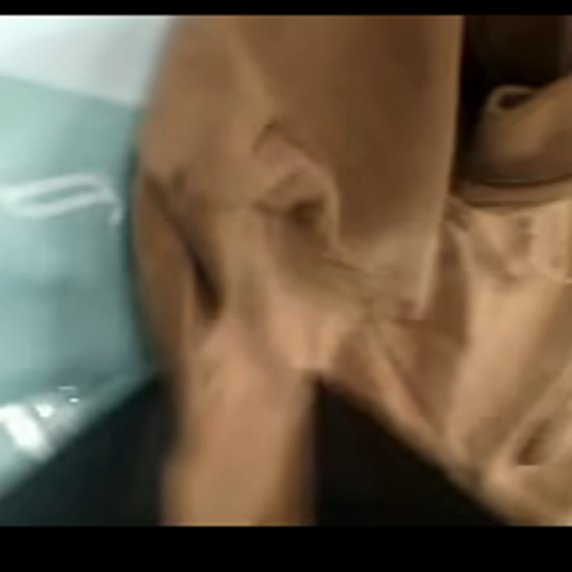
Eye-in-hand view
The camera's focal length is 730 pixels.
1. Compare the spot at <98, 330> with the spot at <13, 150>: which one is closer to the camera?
Of the two, the spot at <98, 330> and the spot at <13, 150>, the one nearest the camera is the spot at <13, 150>.
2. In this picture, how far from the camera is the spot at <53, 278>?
Judging by eye, the spot at <53, 278> is 140 mm from the camera.
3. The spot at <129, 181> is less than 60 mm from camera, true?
nope
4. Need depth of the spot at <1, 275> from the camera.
Relative to the camera, the spot at <1, 275> sits at a depth of 132 mm.
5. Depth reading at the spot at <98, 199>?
Looking through the camera, the spot at <98, 199> is about 140 mm away.
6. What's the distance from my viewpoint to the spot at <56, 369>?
The spot at <56, 369> lies at roughly 150 mm from the camera.
